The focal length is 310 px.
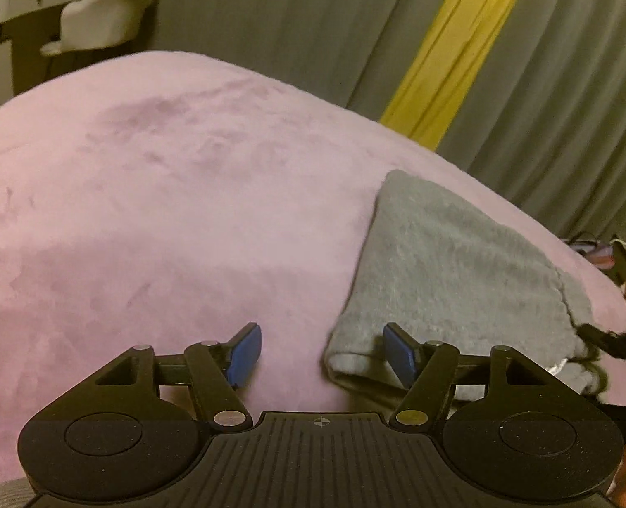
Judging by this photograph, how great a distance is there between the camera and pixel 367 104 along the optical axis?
1098mm

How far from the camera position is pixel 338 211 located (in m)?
0.282

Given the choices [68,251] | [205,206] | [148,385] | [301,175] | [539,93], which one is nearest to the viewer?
[148,385]

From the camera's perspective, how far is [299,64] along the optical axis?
3.470ft

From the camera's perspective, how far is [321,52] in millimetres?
1002

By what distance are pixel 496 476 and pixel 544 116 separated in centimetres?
136.2

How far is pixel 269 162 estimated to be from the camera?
0.986 feet

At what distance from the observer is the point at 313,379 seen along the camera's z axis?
17.2 cm

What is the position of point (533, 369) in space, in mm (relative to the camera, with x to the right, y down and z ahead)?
(67, 35, 72)

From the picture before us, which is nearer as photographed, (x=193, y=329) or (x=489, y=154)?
(x=193, y=329)

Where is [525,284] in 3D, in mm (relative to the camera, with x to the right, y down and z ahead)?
(202, 29, 244)

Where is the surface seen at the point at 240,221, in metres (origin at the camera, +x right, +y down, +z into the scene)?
(-0.057, -0.026, 0.239)

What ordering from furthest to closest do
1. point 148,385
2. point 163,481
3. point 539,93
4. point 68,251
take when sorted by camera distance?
point 539,93, point 68,251, point 148,385, point 163,481

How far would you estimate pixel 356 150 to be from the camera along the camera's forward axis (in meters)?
0.372

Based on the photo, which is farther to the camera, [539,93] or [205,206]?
[539,93]

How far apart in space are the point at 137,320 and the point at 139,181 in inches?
5.13

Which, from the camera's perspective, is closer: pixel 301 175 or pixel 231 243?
pixel 231 243

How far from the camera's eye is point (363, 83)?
104.8 cm

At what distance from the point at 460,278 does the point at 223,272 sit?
0.585 feet

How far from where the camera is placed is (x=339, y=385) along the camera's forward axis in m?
0.165

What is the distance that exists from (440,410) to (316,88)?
4.108 feet

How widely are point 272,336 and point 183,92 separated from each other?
348mm

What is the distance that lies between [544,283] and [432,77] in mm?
988
